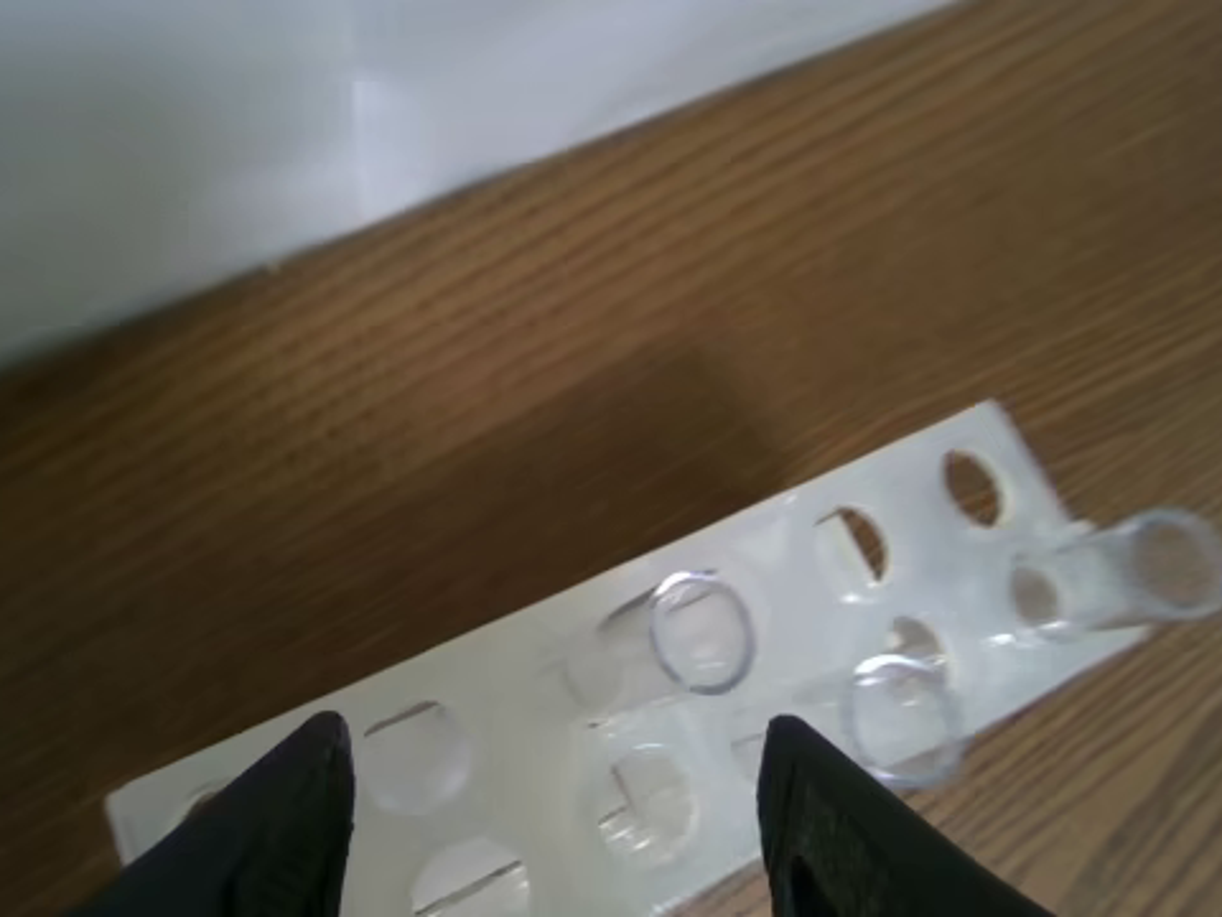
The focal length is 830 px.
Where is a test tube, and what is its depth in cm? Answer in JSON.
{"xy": [665, 648], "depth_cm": 14.8}
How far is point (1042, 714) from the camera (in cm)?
24.7
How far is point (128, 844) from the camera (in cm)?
12.3
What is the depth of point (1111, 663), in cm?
25.6
